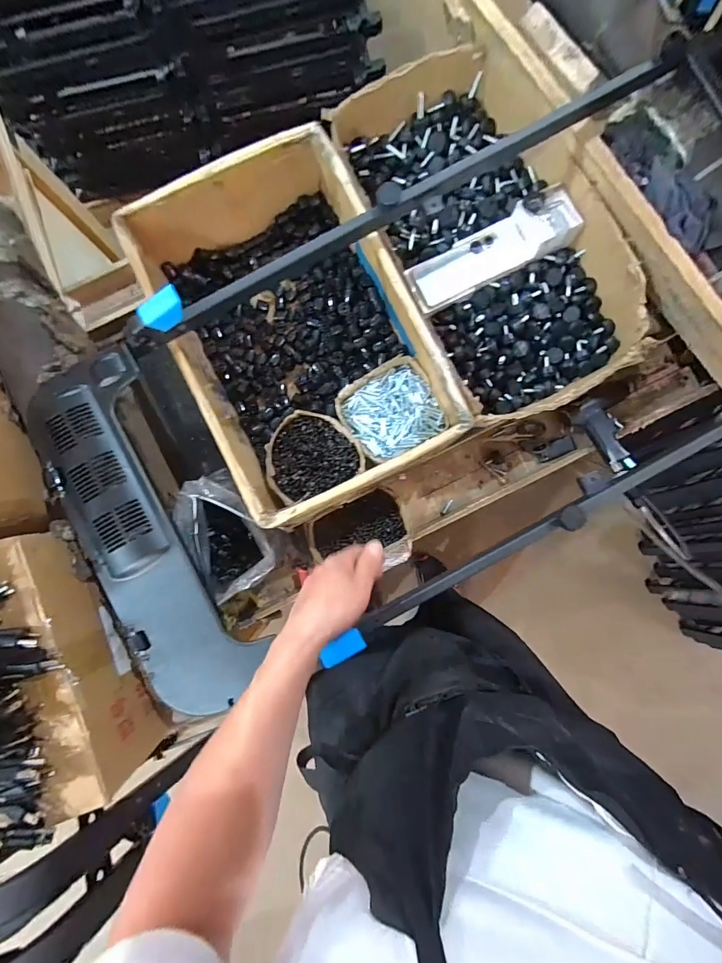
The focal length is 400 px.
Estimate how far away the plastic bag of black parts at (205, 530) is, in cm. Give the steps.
Opposite edges: (188, 481), (247, 590)
Physical size ≈ 19.8 cm
Size in pixels = sqrt((247 - 188)^2 + (590 - 481)^2) = 124 px
Depth = focal length * physical size / size in pixels = 400 * 19.8 / 124 = 63.9 cm
